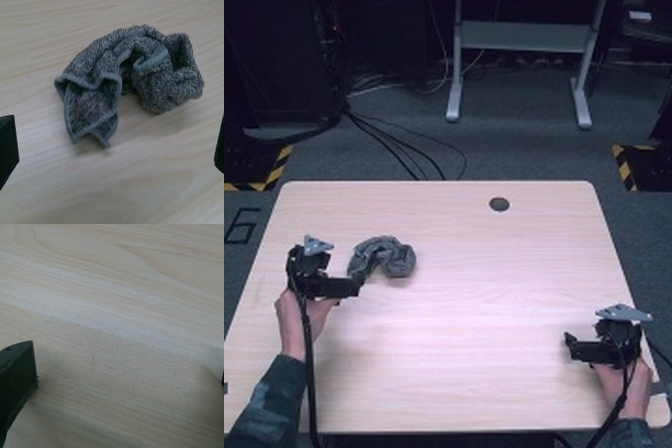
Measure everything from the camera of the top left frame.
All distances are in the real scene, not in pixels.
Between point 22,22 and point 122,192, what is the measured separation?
0.249 meters

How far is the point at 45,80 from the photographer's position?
21.8 centimetres

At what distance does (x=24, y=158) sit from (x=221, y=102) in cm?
20.8

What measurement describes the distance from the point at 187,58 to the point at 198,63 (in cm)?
7.8

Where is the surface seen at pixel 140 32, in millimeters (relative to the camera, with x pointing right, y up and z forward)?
(26, 73, 188)

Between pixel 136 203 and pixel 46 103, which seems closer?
pixel 136 203

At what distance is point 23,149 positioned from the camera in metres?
0.175

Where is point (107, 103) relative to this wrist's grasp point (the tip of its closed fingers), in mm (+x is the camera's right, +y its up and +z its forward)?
(-6, 14, 53)

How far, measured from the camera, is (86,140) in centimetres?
18.6

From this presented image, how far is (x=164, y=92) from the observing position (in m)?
0.182

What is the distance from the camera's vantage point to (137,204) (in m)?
0.162

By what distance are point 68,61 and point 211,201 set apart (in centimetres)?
19.9

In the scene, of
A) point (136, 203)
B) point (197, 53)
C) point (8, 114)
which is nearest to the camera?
point (136, 203)

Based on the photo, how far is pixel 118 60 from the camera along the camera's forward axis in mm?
171

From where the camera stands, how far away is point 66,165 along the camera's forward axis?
17.2 cm

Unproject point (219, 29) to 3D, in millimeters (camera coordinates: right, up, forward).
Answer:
(152, 117, 296)

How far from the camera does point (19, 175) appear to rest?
0.163m

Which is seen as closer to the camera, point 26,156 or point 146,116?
point 26,156

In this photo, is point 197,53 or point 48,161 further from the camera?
point 197,53

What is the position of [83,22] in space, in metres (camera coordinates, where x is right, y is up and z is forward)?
(-0.040, 0.125, 0.277)

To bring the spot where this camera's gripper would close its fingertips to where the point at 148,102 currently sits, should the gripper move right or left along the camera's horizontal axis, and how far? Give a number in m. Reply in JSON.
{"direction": "right", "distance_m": 0.032}

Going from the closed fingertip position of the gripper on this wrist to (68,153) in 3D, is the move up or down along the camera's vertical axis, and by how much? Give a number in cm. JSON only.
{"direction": "down", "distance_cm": 3.1}

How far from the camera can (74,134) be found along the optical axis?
0.543ft

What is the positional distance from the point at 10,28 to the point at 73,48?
0.301 feet

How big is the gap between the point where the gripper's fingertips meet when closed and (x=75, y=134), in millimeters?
63

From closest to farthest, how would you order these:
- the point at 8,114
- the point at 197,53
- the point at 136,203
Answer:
the point at 136,203
the point at 8,114
the point at 197,53

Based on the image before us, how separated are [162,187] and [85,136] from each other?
80 millimetres
